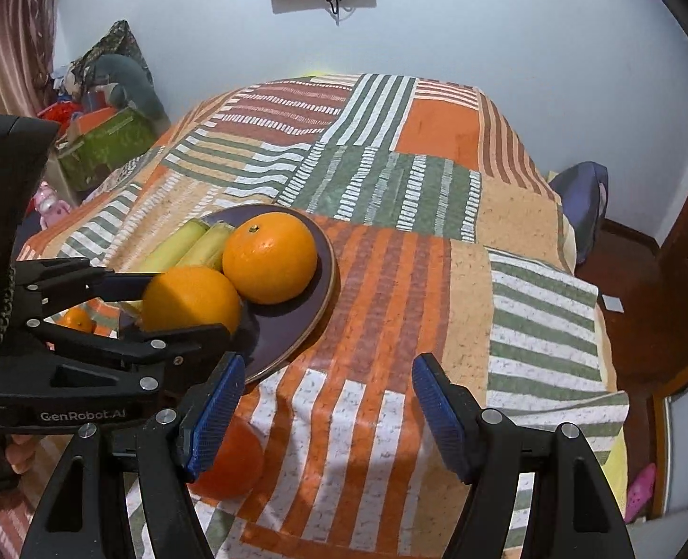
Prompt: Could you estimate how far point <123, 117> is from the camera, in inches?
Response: 39.3 inches.

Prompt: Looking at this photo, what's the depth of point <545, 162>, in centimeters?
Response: About 104.4 centimeters.

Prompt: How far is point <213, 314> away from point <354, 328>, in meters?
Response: Straight line: 0.089 meters.

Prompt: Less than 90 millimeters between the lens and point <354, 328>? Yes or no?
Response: no

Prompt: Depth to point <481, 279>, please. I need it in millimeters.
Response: Maybe 211 millimeters.

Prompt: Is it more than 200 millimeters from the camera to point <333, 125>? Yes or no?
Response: yes

